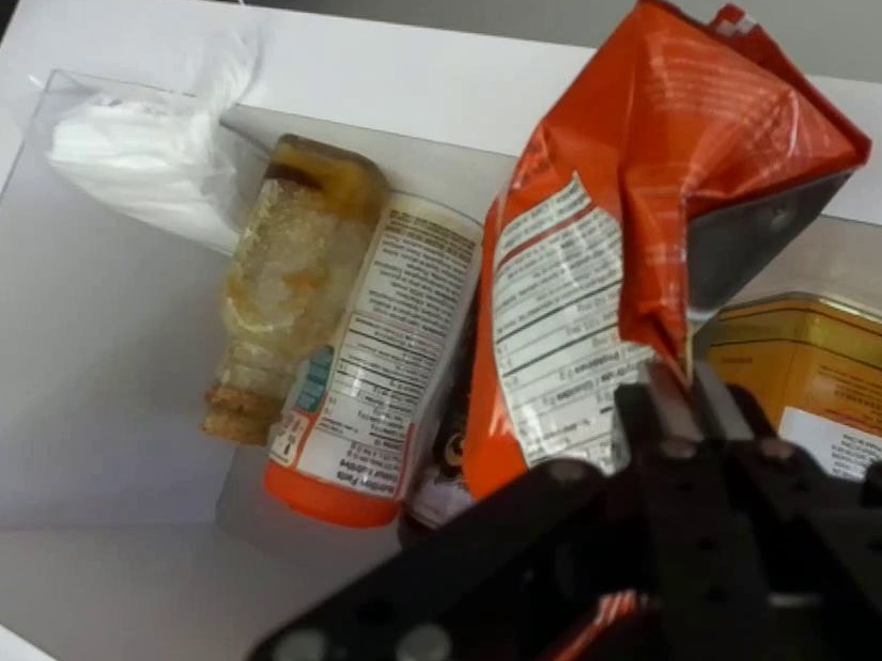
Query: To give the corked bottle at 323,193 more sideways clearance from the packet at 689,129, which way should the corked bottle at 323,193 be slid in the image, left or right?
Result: left
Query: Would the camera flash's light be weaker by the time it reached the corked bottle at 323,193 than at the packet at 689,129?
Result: yes
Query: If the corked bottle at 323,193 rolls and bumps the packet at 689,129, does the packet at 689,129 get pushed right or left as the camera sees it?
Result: right
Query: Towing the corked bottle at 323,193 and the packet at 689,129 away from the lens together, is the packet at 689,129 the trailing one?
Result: yes
